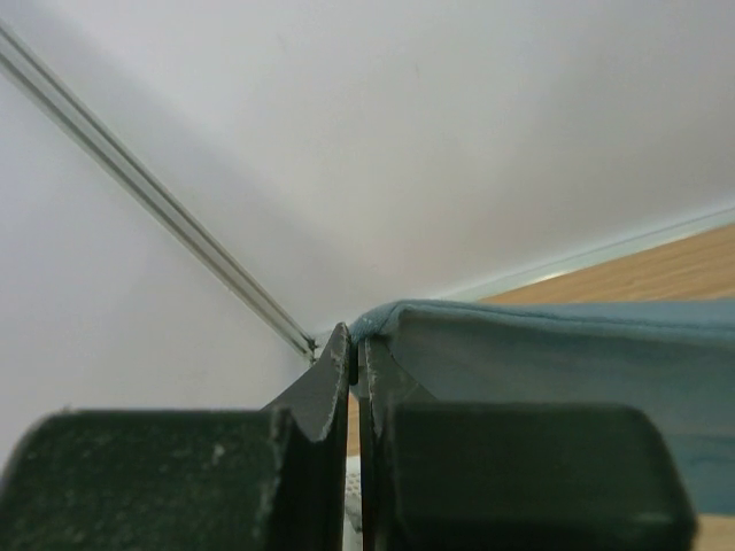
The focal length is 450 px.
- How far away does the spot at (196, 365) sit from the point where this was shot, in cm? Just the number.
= 60.9
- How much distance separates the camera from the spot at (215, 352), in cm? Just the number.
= 65.0
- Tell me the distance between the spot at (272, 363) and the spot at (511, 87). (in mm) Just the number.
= 555
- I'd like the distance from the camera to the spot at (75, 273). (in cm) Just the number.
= 48.3
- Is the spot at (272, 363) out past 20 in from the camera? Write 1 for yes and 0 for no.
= 1
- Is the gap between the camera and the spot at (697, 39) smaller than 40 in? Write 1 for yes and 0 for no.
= 1
